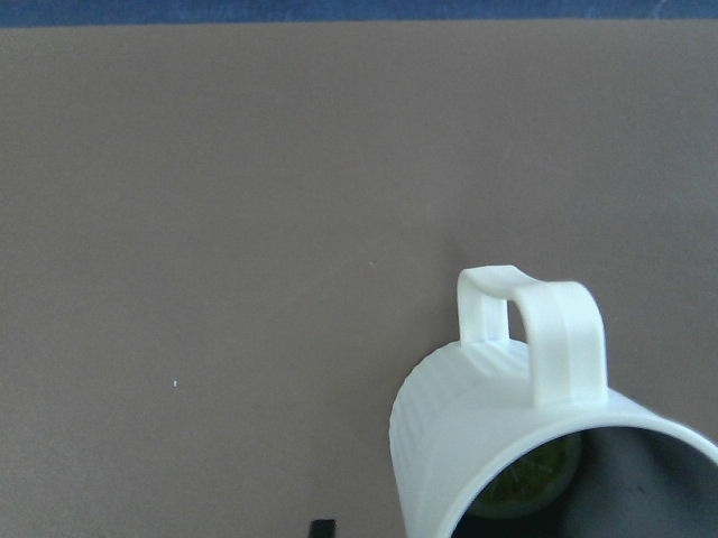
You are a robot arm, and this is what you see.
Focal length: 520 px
How far away from the viewer does the spot at 557,309 sit in mm?
128 mm
What's the distance to the spot at 44,348 from the camera position in mm?
203 mm
what is distance of the spot at 423,172 to the camera
Report lengths in mm.
205 mm
If I'm looking through this camera, how far away is the spot at 356,445 in mm?
212 mm
Give the depth of the spot at 251,44 relative to the camera. Report lengths in mm.
197 mm
Straight-line distance, the spot at 557,309 to the spot at 356,445 in mm?
115 mm
Tell me how far it is between the spot at 44,348 and the spot at 129,275. Report lengths in mm.
44 mm
Let me check the distance from the spot at 353,402 to the spot at 251,44. Report lengths in mm.
145 mm
